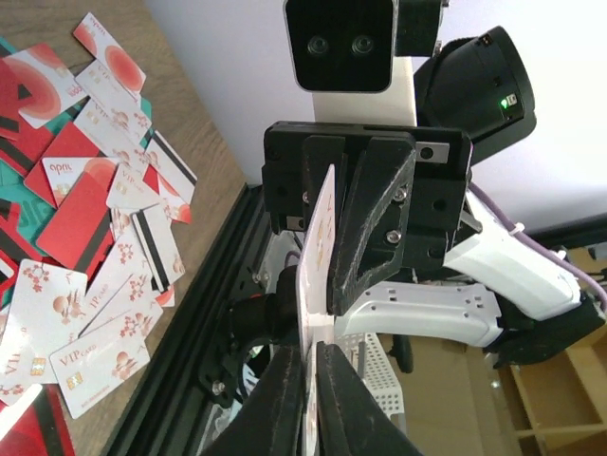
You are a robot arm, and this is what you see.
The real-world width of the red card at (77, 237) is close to 54 millimeters.
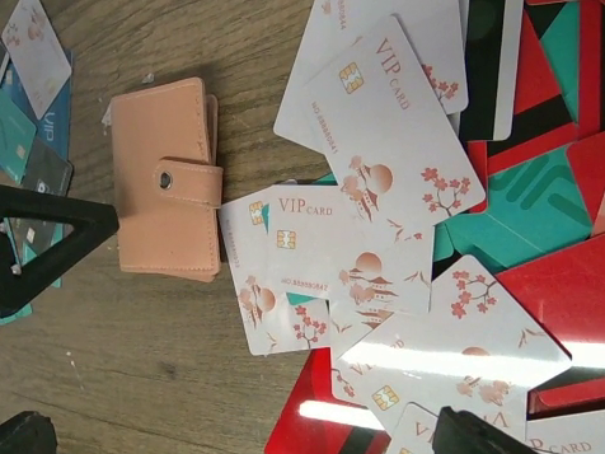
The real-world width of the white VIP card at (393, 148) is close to 53 millimeters.
